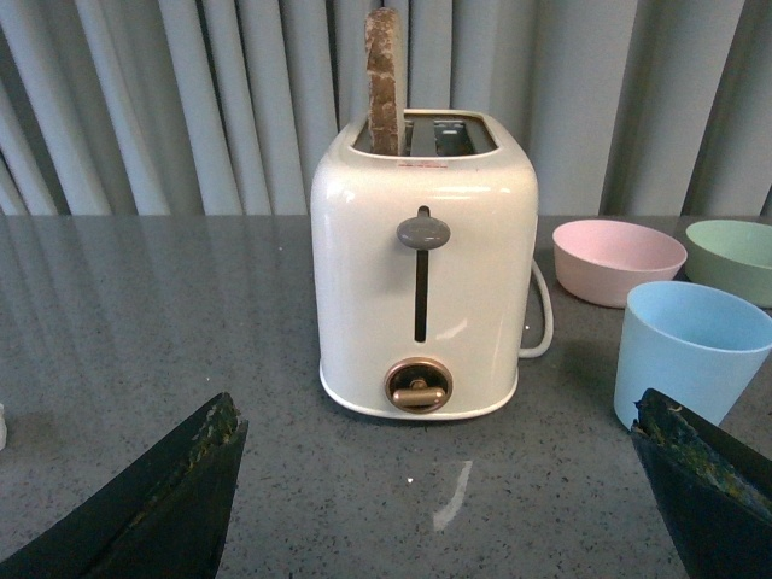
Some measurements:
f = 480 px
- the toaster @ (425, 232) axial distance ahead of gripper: 12.4 centimetres.
